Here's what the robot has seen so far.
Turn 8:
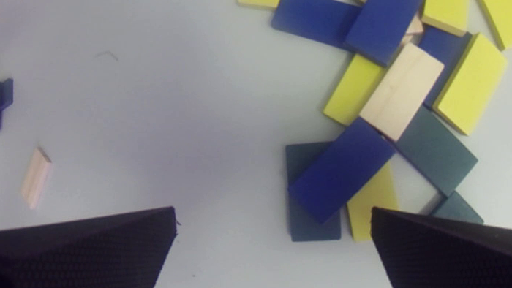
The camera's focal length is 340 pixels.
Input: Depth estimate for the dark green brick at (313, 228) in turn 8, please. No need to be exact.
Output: 14 centimeters
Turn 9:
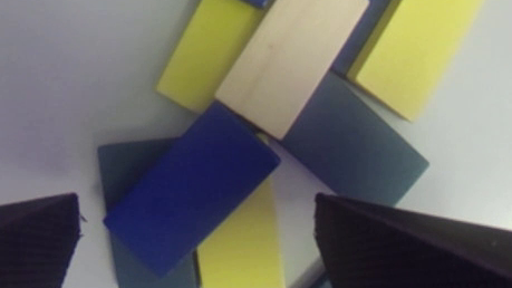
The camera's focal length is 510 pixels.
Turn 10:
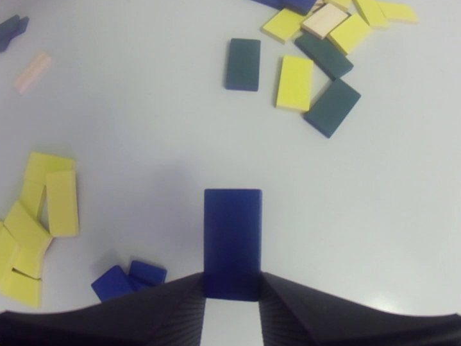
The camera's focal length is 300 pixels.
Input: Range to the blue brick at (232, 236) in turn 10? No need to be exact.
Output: 12 centimeters
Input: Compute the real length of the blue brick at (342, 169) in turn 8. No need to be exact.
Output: 4 centimeters
